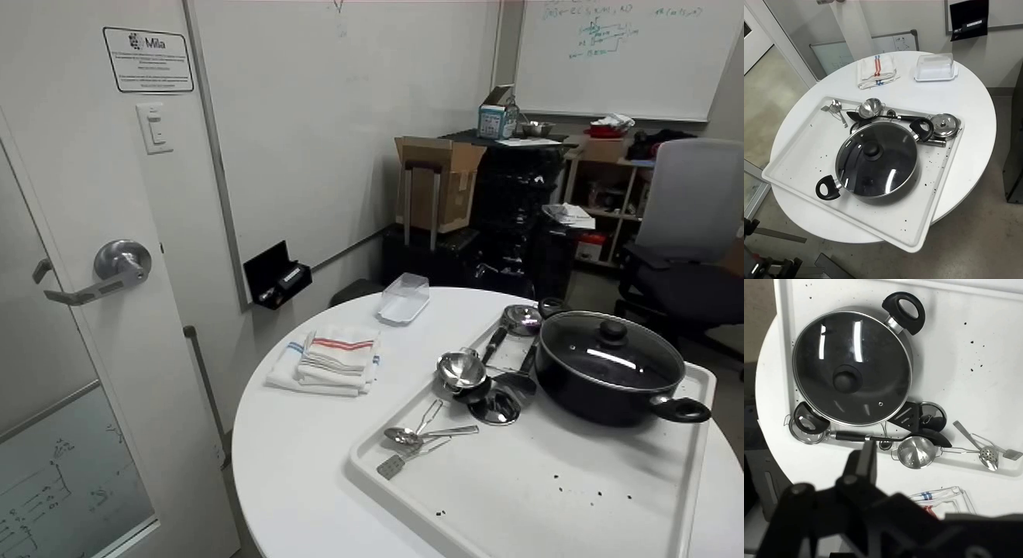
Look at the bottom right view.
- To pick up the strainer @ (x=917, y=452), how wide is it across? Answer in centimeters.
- 8.7 cm
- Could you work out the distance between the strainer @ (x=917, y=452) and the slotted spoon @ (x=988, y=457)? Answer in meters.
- 0.179 m
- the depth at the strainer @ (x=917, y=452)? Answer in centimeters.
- 69.7 cm
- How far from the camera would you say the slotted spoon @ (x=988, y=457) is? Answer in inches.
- 27.8 in
